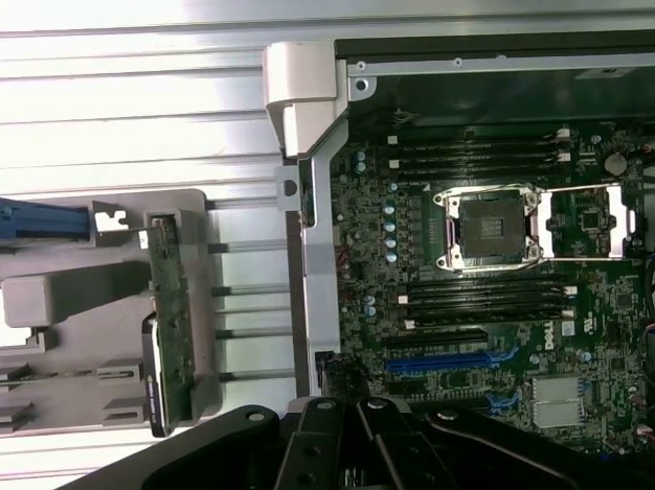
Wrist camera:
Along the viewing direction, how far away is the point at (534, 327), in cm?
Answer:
36.8cm
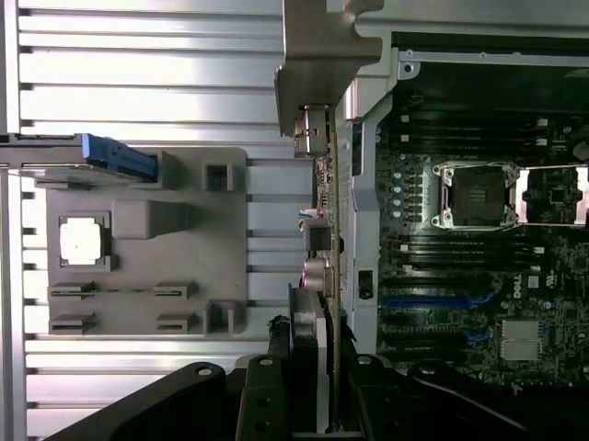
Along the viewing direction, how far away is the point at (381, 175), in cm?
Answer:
39.0cm
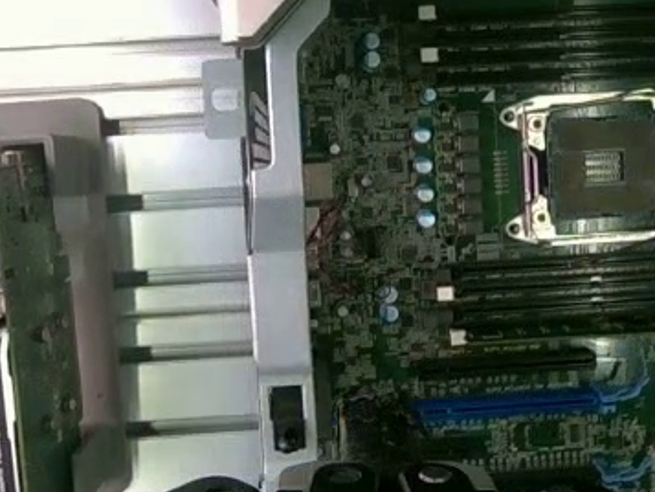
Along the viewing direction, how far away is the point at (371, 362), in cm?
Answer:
36.7cm
